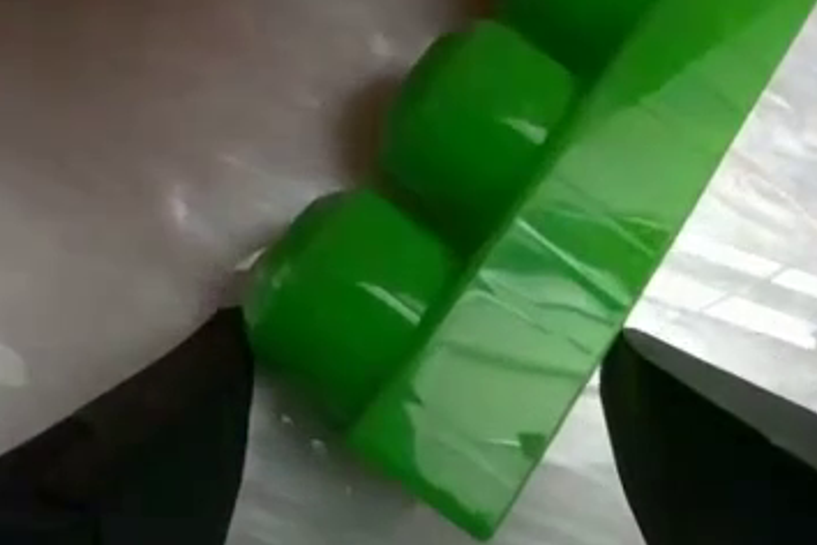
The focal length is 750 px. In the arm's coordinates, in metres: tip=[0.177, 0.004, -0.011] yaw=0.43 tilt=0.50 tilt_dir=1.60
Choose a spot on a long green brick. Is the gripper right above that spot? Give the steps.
Long green brick: pixel (571, 162)
Spot straight below the gripper: (439, 360)
Error right in the picture ≈ 0.012 m
Error up in the picture ≈ 0.026 m
Picture right, in the arm's axes = (cos(yaw), sin(yaw)) = (cos(0.43), sin(0.43)) = (0.909, 0.417)
Picture up, in the arm's axes = (-sin(yaw), cos(yaw)) = (-0.417, 0.909)
Move = error right × picture right + error up × picture up = 0.012 × (0.909, 0.417) + 0.026 × (-0.417, 0.909) = (0.000, 0.029) m
Target = tip + move = (0.177, 0.004) + (0.000, 0.029) = (0.177, 0.033) m
Distance to move = √(0.000² + 0.029²) = 0.029 m
Lined up (within 0.02 m)? 0.029 ≥ 0.02, so no
